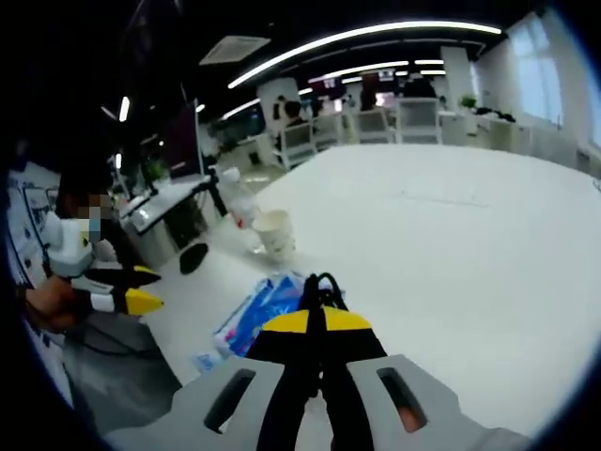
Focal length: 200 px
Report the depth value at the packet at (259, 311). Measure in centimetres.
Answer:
23.2 cm
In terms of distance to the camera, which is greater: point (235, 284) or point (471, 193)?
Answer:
Point (471, 193)
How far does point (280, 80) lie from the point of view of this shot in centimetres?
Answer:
346.6 cm
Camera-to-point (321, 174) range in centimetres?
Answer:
74.8 cm
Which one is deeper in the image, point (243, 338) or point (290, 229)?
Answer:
Point (290, 229)
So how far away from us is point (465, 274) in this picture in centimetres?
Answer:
22.9 cm
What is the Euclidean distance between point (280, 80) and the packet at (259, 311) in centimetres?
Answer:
452.0 cm
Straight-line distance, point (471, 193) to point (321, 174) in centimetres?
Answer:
53.1 cm
